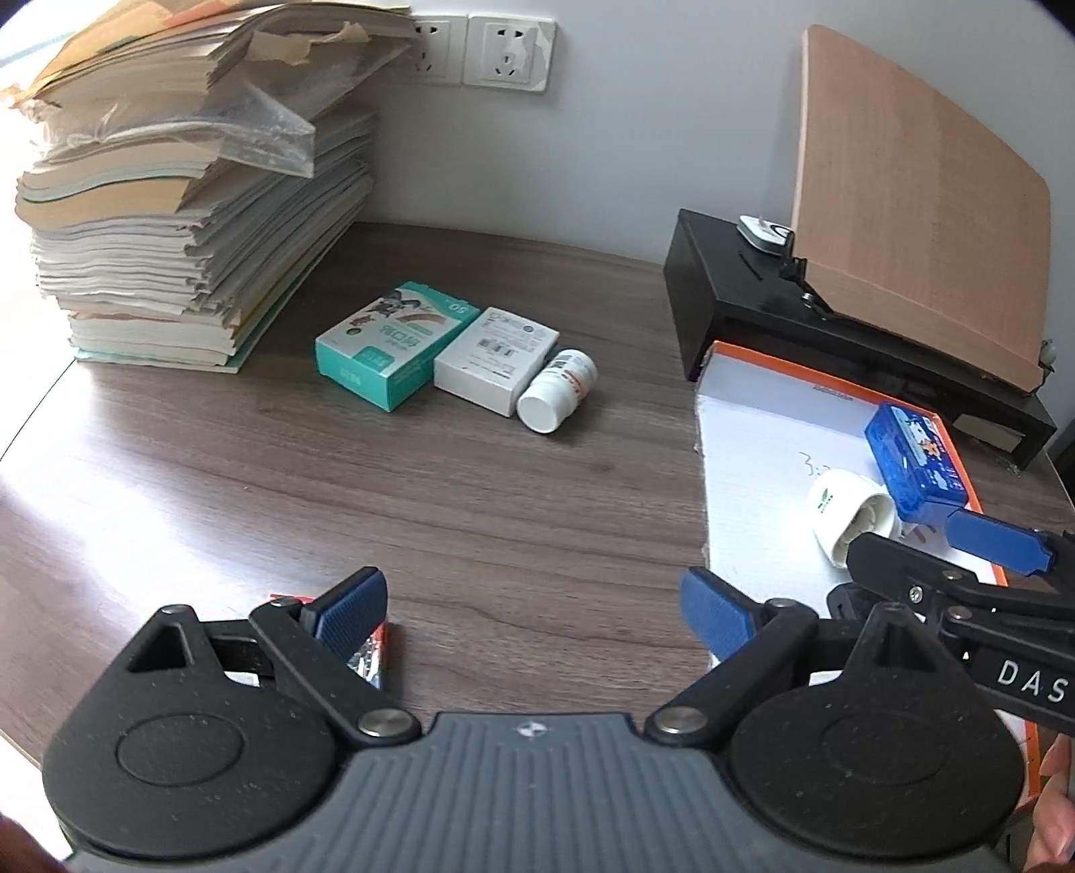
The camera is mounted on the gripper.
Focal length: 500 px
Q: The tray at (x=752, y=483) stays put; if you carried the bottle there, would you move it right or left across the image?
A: right
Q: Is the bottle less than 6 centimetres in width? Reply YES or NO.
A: YES
